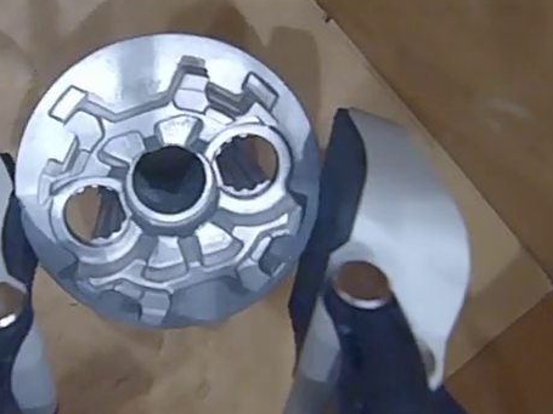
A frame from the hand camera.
Query: I'd like the distance from the camera to the round silvery notch-rimmed hub at (170, 158). Give it in centimetres. A rough figure will do.
Result: 11
Query: Would the round silvery notch-rimmed hub at (170, 158) go between two walls 3 centimetres apart? True or false?
Result: False.
